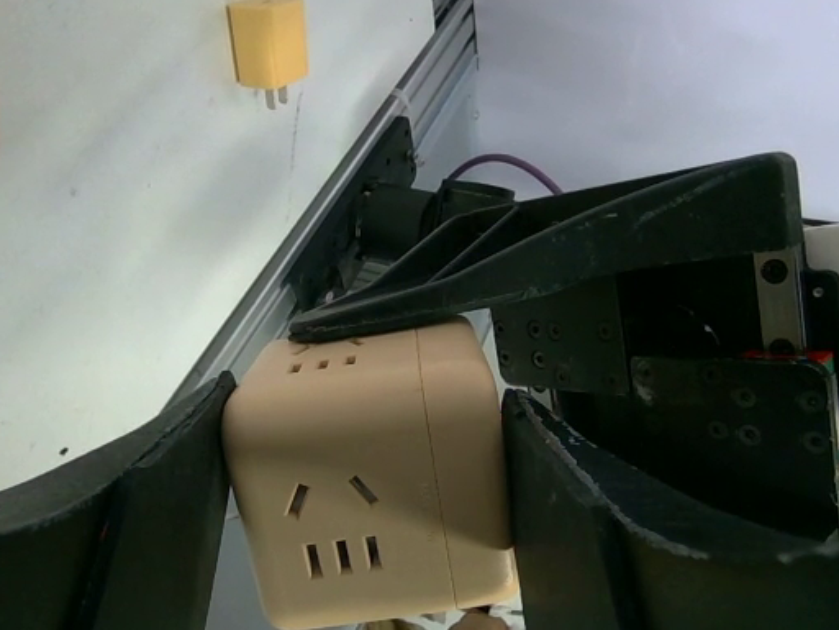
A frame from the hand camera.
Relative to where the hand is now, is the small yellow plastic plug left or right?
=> Left for the small yellow plastic plug.
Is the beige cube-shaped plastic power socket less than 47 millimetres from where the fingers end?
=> Yes
